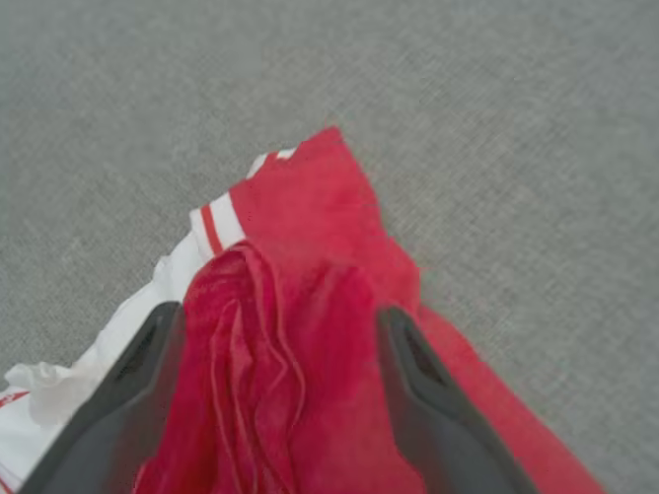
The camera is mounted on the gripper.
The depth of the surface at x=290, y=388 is 13cm.
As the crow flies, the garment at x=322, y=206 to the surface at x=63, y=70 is 17cm.
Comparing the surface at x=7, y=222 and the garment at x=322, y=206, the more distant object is the surface at x=7, y=222.
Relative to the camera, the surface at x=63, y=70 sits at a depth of 23cm.
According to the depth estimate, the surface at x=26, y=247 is 20cm from the camera.
